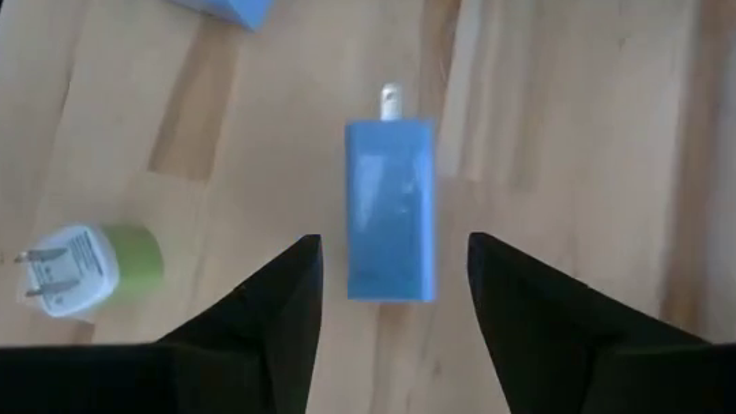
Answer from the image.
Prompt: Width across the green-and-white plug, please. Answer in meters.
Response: 0.031

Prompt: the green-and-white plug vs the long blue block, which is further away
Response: green-and-white plug

